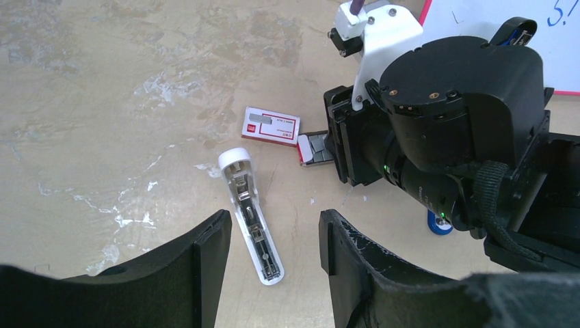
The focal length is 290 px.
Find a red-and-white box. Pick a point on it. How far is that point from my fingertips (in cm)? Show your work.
Where the fingertips would meet: pixel (279, 216), depth ≈ 14.8 cm
Red-and-white box: pixel (271, 126), depth ≈ 36.2 cm
Forward = object depth − fingertip depth = 36.2 − 14.8 = 21.4 cm
Right of the fingertips ≈ -2.1 cm
Down from the fingertips ≈ -7.4 cm
Distance = √(forward² + right² + down²) = √(21.4² + (-2.1)² + (-7.4)²) = 22.7 cm
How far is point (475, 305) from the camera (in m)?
0.035
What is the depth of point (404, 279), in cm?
6.7
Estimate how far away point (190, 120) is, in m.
0.359
